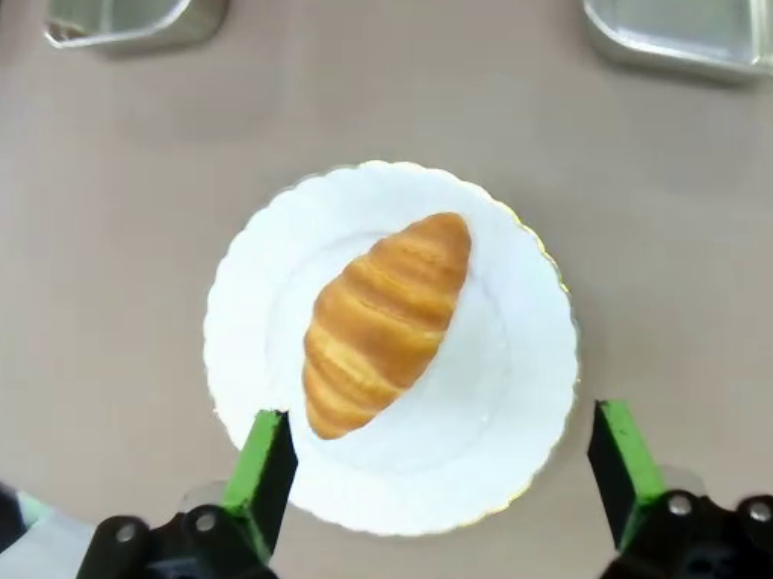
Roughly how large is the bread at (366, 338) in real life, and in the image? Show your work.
Physical size: about 12.2 cm
Edges: (306, 395), (470, 240)
Size in the image = sqrt((470 - 306)^2 + (395 - 240)^2) = 226 px
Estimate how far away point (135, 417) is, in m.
0.354
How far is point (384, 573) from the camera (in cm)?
33.6
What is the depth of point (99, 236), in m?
0.344
